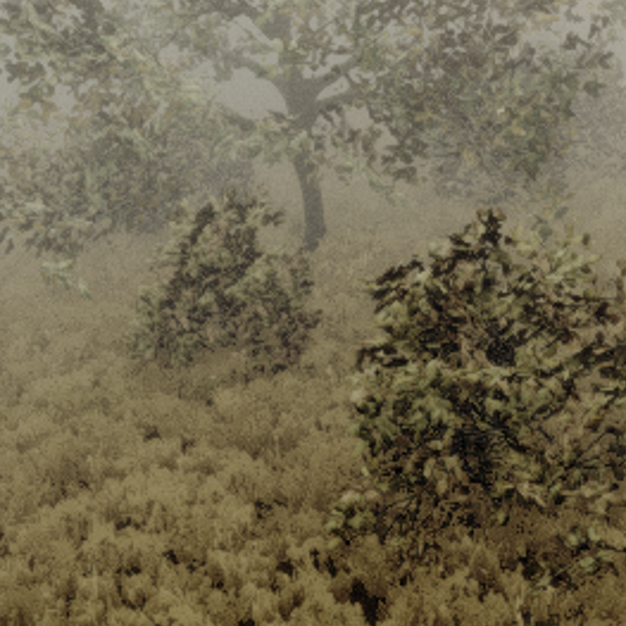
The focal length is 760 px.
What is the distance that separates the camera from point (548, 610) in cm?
689

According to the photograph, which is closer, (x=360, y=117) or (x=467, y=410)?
(x=467, y=410)

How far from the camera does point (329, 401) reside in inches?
401

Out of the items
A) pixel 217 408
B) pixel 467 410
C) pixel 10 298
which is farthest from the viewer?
pixel 10 298

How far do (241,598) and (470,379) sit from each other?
2902 millimetres

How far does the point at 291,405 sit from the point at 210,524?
259 centimetres

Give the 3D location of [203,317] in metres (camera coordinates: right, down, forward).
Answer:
(-1.63, 0.04, 11.44)

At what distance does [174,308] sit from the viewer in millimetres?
11427

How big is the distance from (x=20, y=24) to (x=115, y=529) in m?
7.01

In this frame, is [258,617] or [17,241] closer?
[258,617]

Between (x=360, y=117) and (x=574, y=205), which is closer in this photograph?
(x=574, y=205)

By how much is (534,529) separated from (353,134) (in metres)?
7.27

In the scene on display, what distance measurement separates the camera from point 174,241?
11901 millimetres

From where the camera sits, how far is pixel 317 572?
7.06m

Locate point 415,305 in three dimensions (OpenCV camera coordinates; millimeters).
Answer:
(914, -79, 6780)

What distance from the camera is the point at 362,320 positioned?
12.1 meters

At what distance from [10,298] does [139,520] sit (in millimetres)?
9319

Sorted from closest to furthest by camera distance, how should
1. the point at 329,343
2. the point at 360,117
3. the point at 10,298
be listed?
the point at 329,343 → the point at 10,298 → the point at 360,117

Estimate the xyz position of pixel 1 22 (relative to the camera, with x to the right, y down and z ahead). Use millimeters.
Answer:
(-4322, -4047, 10344)

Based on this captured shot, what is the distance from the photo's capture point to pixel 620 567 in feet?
22.1

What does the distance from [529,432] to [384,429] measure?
1329 mm

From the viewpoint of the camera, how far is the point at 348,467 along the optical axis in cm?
855
